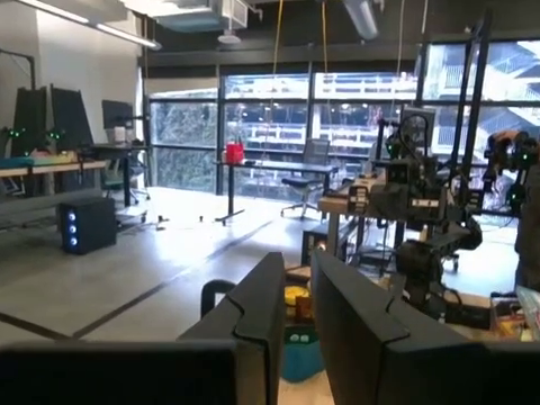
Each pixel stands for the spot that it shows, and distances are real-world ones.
### Let me check the distance from the point at (150,233) to the point at (326,63). Tell me briefly.
approx 3.11 m

### how far is it the point at (387,46) to the point at (0,275)
Answer in a sentence.
It comes to 4.64 m.

### How far away from the viewer does the point at (0,275) sit? Answer in a sentence.
It's about 2.99 m away.

### Report the point-to-point distance between the point at (385,59) and the point at (21,221). Tell me briefly.
Roughly 4.44 m in a straight line.

### Report the depth value at the point at (387,46). Answer in a sentence.
It's 4.39 m away.

### How far away does the point at (326,63) sit from the point where this was shot? Answer in a sentence.
I'd estimate 4.77 m.

